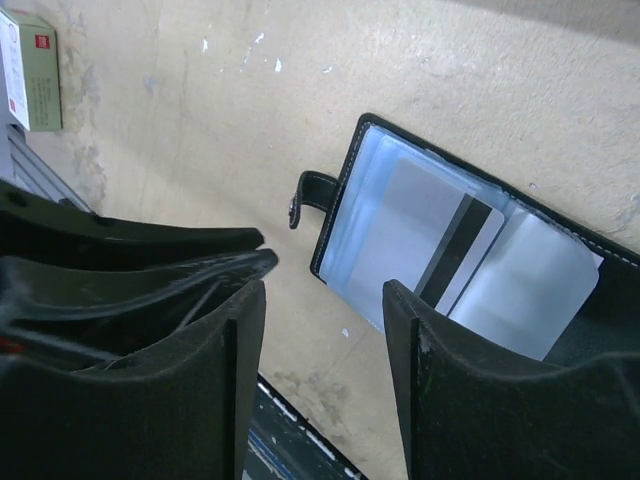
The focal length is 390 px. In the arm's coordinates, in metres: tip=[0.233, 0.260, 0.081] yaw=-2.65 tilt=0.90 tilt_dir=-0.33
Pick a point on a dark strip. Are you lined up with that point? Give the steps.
Dark strip: pixel (472, 214)
Spot straight below the gripper: (400, 252)
Error right in the image ≈ 0.034 m
Error up in the image ≈ 0.024 m
Image right, in the arm's axes = (cos(yaw), sin(yaw)) = (cos(-2.65), sin(-2.65)) = (-0.882, -0.472)
Image up, in the arm's axes = (-sin(yaw), cos(yaw)) = (0.472, -0.882)
Move = error right × image right + error up × image up = 0.034 × (-0.882, -0.472) + 0.024 × (0.472, -0.882) = (-0.019, -0.037) m
New position = tip + move = (0.233, 0.260) + (-0.019, -0.037) = (0.214, 0.223) m
Length of the move = √((-0.019)² + (-0.037)²) = 0.042 m
Lined up (within 0.02 m)? 0.042 ≥ 0.02, so no
